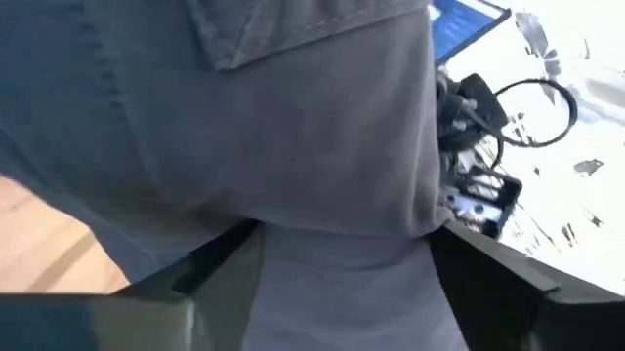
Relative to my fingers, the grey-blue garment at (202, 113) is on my left.
